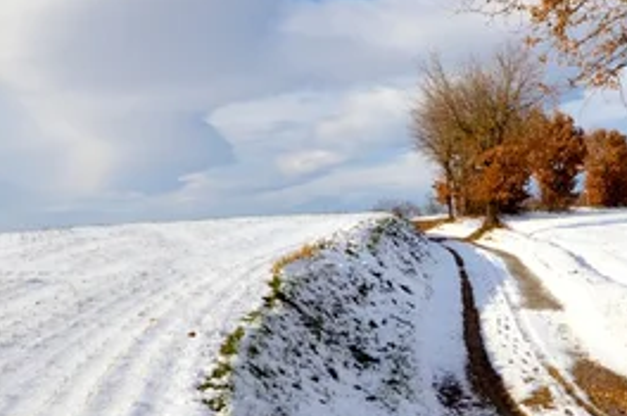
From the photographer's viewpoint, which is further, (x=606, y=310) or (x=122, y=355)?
(x=606, y=310)

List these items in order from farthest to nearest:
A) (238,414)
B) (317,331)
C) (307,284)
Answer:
(307,284) > (317,331) > (238,414)

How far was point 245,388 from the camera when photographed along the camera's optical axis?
11.0 meters

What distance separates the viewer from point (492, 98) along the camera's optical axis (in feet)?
206

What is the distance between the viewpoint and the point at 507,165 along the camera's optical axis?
59.6m

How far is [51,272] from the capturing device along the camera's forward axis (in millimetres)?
24408

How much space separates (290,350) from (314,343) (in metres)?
1.21

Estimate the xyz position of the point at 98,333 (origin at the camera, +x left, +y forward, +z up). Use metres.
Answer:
(4.20, 15.07, -2.46)

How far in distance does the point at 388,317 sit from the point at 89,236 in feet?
79.0

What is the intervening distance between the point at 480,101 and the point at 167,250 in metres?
39.2

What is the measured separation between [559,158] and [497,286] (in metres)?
54.1

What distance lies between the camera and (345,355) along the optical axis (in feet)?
49.6

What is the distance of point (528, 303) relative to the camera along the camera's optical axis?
77.2 feet

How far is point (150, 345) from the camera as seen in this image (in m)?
13.7

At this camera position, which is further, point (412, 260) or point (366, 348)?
point (412, 260)

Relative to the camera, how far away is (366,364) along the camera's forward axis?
1512cm

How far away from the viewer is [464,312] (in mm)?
22787

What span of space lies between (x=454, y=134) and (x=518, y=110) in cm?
630

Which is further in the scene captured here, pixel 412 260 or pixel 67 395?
pixel 412 260

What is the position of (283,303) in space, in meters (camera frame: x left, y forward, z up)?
(0.61, 16.55, -2.09)

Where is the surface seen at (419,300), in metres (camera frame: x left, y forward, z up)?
(-3.54, 24.11, -3.04)

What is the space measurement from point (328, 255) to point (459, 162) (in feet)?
156

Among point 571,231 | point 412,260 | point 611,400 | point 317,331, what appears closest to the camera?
point 611,400
